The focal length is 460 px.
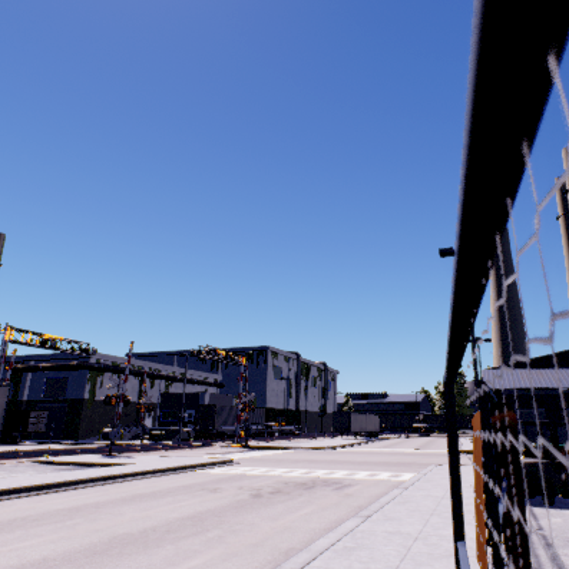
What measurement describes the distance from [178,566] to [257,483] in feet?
35.8

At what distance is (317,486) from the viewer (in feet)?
55.7

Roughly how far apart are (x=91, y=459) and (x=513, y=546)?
92.4ft

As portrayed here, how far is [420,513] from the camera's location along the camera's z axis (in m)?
10.1

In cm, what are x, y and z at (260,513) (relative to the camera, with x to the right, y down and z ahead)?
(-54, 591, 1191)

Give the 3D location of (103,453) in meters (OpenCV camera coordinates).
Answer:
(-12.15, 11.68, 33.12)

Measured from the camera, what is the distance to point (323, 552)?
7.17 metres

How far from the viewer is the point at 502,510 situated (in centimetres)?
246

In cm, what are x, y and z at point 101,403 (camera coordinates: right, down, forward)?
(-2325, 1549, 6242)

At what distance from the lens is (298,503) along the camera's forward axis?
13.3 metres

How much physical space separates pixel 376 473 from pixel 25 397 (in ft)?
187

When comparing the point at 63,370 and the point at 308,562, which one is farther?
the point at 63,370

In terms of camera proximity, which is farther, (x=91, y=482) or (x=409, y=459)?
(x=409, y=459)

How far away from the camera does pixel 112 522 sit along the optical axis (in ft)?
36.7

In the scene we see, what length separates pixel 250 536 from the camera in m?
9.49

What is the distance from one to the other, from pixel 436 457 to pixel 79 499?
24.4 m

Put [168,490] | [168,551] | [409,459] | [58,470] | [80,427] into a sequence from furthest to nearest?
[80,427], [409,459], [58,470], [168,490], [168,551]

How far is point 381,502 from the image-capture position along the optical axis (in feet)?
38.0

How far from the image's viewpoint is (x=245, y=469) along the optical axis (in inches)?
938

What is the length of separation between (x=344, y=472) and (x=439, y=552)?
15.8 meters

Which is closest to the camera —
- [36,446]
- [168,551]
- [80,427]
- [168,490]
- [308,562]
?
[308,562]

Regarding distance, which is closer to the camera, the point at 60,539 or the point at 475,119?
the point at 475,119

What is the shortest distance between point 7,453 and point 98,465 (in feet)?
34.4
